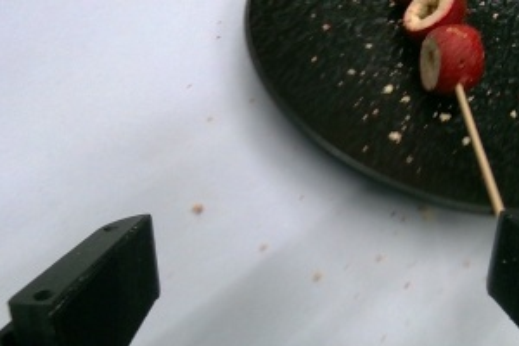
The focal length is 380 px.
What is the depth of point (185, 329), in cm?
13.4
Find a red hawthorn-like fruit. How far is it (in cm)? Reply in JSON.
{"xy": [452, 52], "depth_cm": 16.2}
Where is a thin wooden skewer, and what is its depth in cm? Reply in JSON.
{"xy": [495, 201], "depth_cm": 13.9}
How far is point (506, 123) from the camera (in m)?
0.177
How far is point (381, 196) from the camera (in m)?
0.166
